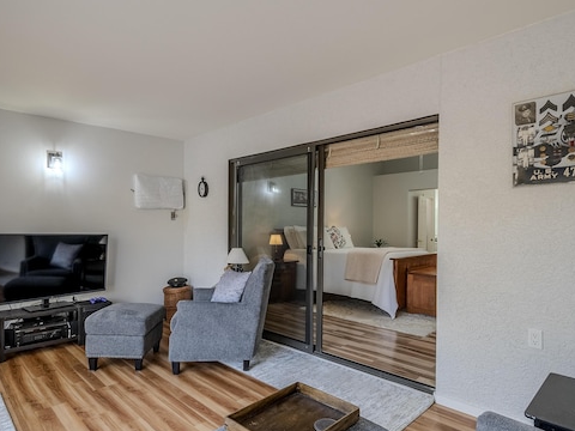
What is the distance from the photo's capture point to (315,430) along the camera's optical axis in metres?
1.49

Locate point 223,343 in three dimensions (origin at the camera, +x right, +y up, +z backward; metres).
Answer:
(-0.54, -1.07, -3.00)

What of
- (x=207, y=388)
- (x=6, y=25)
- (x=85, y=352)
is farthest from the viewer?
(x=85, y=352)

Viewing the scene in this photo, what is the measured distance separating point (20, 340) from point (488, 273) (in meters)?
4.02

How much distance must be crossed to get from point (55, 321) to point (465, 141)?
157 inches

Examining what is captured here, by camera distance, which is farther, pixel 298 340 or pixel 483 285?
pixel 298 340

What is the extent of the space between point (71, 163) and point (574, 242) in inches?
180

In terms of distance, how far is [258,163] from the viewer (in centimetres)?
414

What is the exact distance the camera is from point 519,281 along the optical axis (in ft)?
7.51

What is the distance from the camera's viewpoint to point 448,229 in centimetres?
260

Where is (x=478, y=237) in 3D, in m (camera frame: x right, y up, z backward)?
(1.26, -0.15, -2.47)

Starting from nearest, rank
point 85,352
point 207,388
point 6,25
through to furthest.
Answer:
point 6,25
point 207,388
point 85,352

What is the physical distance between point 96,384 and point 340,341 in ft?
7.52

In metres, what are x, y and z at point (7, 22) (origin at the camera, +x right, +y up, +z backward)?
(-1.63, 1.12, -2.13)

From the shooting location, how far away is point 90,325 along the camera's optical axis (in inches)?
118

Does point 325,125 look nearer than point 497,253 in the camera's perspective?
No

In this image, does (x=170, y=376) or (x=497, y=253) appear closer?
(x=497, y=253)

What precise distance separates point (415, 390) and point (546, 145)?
1.89 m

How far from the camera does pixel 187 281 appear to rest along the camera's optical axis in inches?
197

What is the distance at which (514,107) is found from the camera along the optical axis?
234 cm

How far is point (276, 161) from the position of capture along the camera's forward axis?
155 inches

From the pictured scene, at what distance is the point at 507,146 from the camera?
2366 millimetres

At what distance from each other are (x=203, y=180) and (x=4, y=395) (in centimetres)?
302
